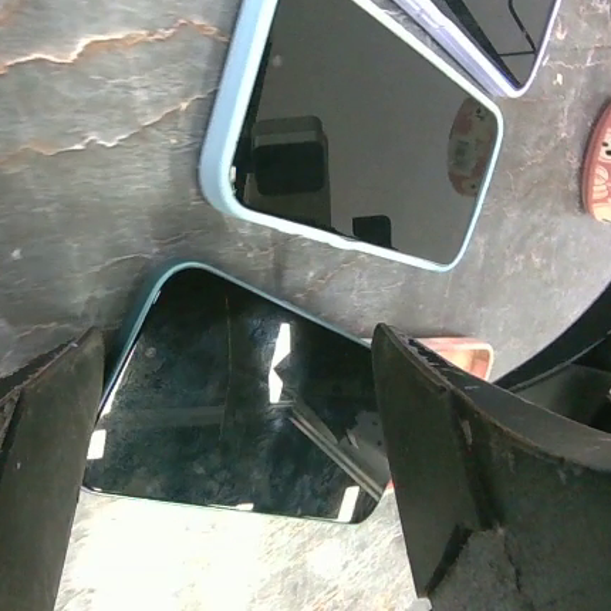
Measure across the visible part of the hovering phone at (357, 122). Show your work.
Real size ≈ 7.5 cm
Edges: (323, 240), (388, 17)
Apparent size = √((388 − 323)² + (240 − 17)²) = 232 px
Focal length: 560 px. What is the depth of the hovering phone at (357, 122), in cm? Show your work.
Depth = focal length × real size ÷ apparent size = 560 × 7.5 ÷ 232 = 18.1 cm
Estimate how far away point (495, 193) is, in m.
0.288
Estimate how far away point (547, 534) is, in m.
0.065
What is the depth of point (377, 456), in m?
0.237
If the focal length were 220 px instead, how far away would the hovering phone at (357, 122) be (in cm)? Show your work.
Depth = focal length × real size ÷ apparent size = 220 × 7.5 ÷ 232 = 7.1 cm
